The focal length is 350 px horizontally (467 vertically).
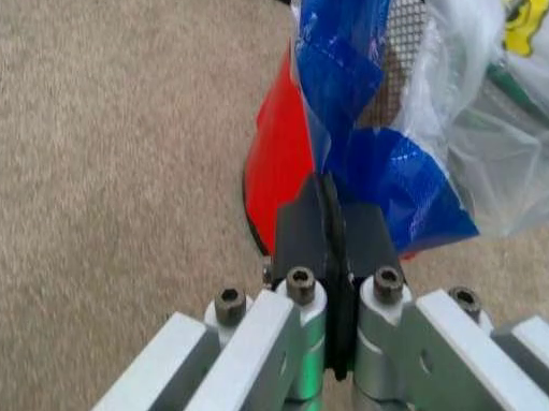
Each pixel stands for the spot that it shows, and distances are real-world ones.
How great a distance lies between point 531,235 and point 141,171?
2.018ft

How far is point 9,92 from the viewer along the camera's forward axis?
1.105ft

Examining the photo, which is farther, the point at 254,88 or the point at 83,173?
the point at 254,88

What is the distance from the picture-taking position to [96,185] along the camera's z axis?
0.34 metres

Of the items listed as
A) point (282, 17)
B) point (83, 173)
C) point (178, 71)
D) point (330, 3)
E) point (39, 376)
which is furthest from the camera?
point (282, 17)

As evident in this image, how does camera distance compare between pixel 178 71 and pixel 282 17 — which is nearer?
pixel 178 71

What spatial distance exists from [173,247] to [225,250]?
0.05 m

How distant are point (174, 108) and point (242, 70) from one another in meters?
0.11

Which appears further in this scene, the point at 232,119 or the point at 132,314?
the point at 232,119

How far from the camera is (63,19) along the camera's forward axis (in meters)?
0.39

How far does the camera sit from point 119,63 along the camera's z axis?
0.40 metres

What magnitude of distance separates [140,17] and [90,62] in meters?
0.08

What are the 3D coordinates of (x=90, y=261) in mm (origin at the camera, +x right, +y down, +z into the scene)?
(-159, 36, 311)

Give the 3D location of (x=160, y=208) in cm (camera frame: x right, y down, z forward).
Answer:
(-11.3, 0.2, 35.3)

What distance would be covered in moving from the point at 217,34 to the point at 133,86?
0.13 metres

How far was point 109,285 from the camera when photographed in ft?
1.02

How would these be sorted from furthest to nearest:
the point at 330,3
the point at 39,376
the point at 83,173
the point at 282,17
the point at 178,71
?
the point at 282,17 → the point at 178,71 → the point at 83,173 → the point at 39,376 → the point at 330,3

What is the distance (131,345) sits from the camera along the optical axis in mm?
300

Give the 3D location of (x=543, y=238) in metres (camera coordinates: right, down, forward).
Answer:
(0.471, 0.044, 0.581)

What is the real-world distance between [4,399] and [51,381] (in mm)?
27

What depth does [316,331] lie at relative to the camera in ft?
0.29

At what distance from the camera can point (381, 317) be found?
0.08m

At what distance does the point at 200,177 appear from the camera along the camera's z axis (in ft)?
1.25
